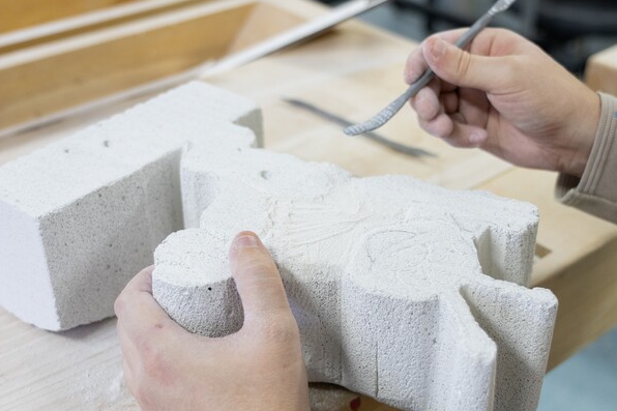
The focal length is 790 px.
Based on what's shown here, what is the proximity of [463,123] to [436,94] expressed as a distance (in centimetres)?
6

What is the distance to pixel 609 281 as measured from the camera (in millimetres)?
981

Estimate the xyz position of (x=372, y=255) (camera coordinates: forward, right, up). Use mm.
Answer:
(686, 55, -43)

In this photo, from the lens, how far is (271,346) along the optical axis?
24.6 inches

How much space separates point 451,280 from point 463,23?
217 centimetres

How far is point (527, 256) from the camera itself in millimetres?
743

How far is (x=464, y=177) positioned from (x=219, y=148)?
0.35 meters

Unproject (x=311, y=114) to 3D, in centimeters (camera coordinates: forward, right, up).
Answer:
(120, 0, 14)

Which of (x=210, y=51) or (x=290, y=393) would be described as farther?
(x=210, y=51)

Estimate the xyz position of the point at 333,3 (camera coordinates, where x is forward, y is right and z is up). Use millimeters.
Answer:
(2216, 71, 559)

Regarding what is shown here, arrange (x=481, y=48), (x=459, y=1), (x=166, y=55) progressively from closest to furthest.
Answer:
1. (x=481, y=48)
2. (x=166, y=55)
3. (x=459, y=1)

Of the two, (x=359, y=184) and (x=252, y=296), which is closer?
(x=252, y=296)

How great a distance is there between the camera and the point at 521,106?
0.94 meters

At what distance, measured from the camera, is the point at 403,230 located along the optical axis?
0.72 meters

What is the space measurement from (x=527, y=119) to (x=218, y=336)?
0.48 m

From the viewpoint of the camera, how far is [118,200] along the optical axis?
32.1 inches

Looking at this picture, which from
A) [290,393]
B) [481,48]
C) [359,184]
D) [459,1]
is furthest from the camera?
[459,1]

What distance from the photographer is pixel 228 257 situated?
68 cm

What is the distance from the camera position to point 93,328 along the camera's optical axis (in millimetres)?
844

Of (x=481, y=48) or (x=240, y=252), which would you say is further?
(x=481, y=48)

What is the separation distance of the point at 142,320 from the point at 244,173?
0.68ft

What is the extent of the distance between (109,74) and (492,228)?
0.79 m

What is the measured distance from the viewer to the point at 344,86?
50.5 inches
